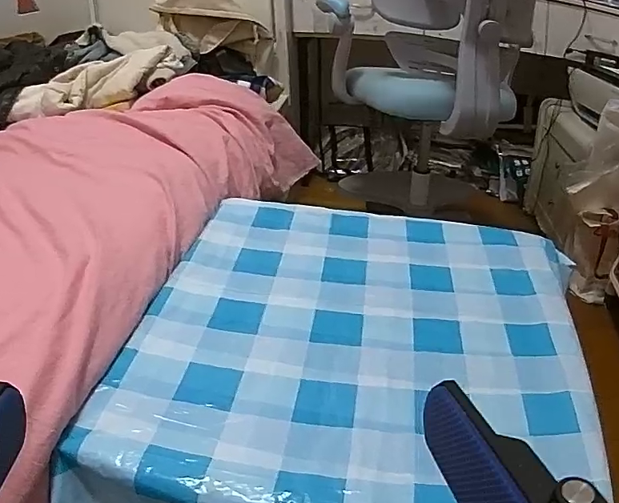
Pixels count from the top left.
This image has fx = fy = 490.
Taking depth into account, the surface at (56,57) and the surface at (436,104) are 94.7 centimetres apart.
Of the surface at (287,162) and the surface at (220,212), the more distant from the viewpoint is the surface at (287,162).
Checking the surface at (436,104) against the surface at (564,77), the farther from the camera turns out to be the surface at (564,77).
